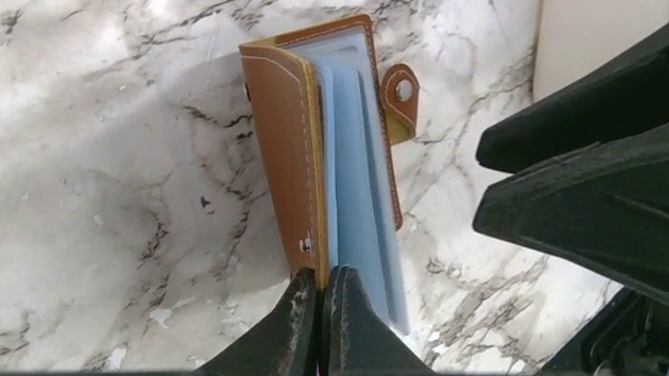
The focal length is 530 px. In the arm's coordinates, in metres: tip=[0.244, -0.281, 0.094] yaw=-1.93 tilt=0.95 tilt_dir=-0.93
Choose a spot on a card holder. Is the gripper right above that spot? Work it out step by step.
Card holder: at (330, 192)
Spot straight below the gripper: (214, 241)
Error right in the image ≈ -0.007 m (as if seen from straight overhead; perspective puts the point's pixel right of the landing spot)
Error up in the image ≈ 0.025 m
Image right, in the arm's axes = (cos(yaw), sin(yaw)) = (cos(-1.93), sin(-1.93)) = (-0.352, -0.936)
Image up, in the arm's axes = (-sin(yaw), cos(yaw)) = (0.936, -0.352)
Move = error right * image right + error up * image up = -0.007 * (-0.352, -0.936) + 0.025 * (0.936, -0.352) = (0.026, -0.002) m
Target = tip + move = (0.244, -0.281) + (0.026, -0.002) = (0.270, -0.283) m
Length of the move = sqrt(0.026^2 + (-0.002)^2) = 0.026 m
Lined up (within 0.02 m)? 0.026 >= 0.02, so no
